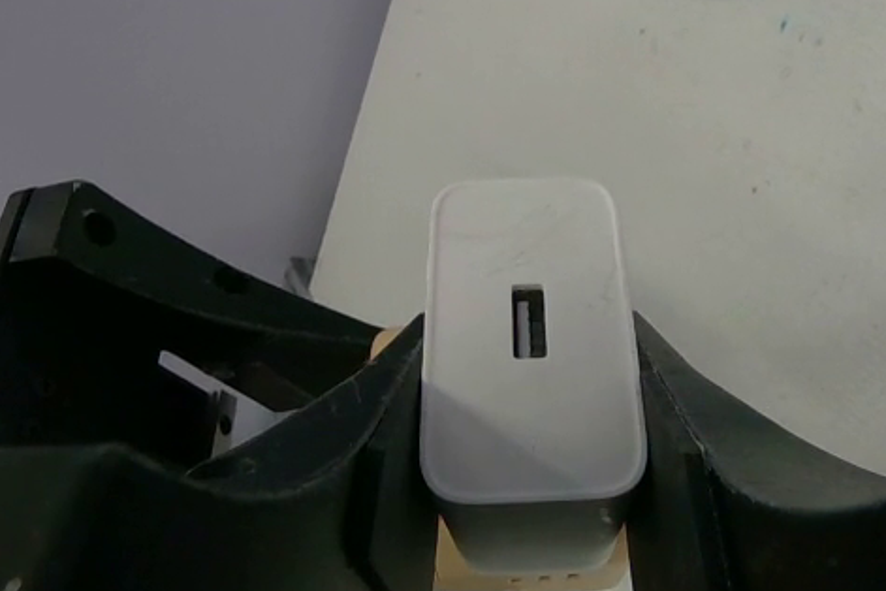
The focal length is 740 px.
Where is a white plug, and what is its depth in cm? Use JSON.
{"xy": [531, 405], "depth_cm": 10.3}
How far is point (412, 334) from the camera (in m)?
0.13
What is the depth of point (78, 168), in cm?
54.4
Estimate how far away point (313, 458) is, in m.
0.08
